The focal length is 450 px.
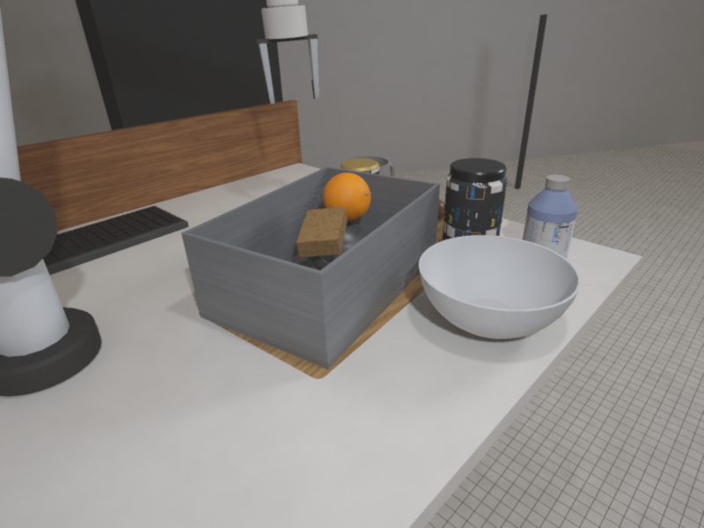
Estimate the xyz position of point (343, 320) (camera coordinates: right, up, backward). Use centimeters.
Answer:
(-0.9, -6.2, -49.0)

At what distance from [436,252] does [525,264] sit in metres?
0.120

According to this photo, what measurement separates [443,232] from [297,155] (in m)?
0.614

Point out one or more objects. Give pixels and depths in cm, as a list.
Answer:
- keyboard [110, 237]: 77.2 cm
- jar [474, 198]: 64.4 cm
- box [322, 232]: 54.7 cm
- bowl [498, 284]: 60.1 cm

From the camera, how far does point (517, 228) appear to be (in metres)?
0.794

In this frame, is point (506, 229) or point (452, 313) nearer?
point (452, 313)

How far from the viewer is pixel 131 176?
909 mm

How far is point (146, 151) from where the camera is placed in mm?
915

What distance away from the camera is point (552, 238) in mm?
625

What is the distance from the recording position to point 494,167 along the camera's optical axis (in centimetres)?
65.0

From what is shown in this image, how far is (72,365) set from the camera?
1.580 ft

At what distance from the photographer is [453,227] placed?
2.240 feet

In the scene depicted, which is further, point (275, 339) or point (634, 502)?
point (634, 502)

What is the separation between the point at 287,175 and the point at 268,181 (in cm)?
5.9

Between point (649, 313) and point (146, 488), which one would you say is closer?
point (146, 488)

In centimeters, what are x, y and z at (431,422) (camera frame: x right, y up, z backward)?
(7.4, -14.8, -41.8)

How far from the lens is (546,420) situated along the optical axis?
139.4cm

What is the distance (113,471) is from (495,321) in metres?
0.380
